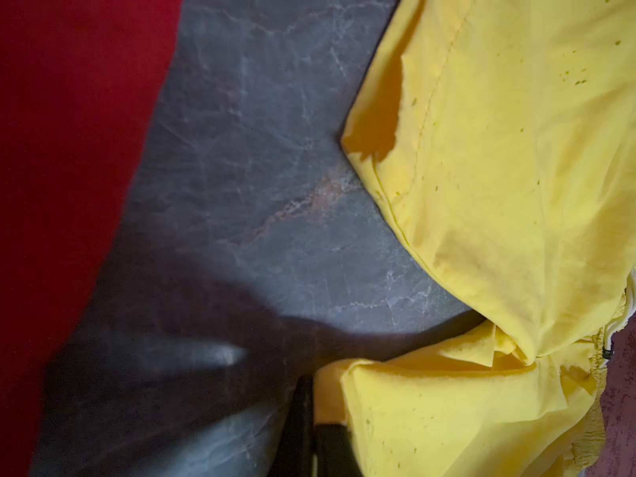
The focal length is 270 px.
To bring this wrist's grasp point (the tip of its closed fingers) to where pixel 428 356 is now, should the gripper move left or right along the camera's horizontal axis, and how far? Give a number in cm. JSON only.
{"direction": "right", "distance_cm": 6.2}

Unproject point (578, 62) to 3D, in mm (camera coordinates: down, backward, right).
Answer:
(-108, -177, 171)

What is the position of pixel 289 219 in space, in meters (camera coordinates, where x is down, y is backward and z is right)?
(-0.006, -0.093, -0.010)

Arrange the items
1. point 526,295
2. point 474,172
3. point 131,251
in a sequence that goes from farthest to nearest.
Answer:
point 526,295, point 474,172, point 131,251

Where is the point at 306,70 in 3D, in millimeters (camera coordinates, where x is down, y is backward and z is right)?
(-52, -88, -4)

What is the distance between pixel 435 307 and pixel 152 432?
0.139 meters

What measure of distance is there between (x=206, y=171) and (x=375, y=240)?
0.074 metres

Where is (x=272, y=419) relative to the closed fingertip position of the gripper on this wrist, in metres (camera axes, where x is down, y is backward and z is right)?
(0.014, -0.008, -0.015)

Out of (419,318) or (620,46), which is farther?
(620,46)

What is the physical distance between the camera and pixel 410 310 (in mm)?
142

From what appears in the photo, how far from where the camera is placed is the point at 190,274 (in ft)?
0.255

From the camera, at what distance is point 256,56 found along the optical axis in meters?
0.078

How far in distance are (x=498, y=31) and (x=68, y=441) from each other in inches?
8.64

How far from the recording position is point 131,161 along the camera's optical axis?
0.064m

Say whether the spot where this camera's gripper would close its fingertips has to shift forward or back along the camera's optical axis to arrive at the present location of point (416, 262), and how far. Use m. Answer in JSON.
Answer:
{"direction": "forward", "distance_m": 0.039}

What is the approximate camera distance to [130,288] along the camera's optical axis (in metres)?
0.070

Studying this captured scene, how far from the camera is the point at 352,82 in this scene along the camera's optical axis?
0.322 ft

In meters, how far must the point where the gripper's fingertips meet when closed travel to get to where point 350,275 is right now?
0.044

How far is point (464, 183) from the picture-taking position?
141mm

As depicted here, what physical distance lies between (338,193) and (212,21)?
0.202 feet

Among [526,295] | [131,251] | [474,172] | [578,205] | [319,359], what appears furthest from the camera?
[578,205]

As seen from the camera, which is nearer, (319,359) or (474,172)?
(319,359)

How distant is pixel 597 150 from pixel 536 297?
0.121 meters

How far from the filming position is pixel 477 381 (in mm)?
159

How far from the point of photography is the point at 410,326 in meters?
0.143

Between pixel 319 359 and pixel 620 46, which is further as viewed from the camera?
pixel 620 46

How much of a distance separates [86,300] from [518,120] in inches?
8.06
